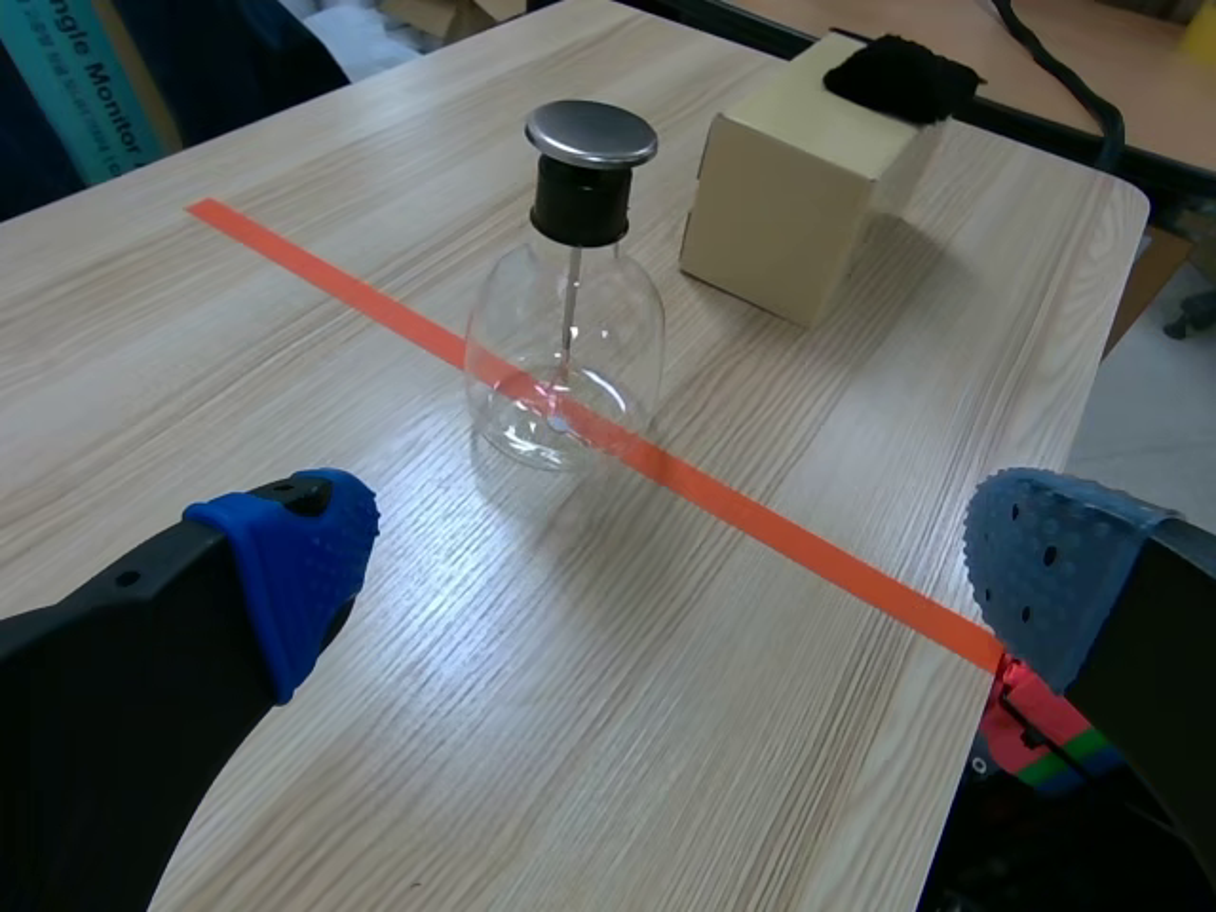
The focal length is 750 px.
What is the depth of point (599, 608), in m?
0.320
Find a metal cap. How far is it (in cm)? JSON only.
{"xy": [584, 133], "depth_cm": 27.0}
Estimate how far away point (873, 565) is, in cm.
35.1
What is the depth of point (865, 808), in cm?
28.0
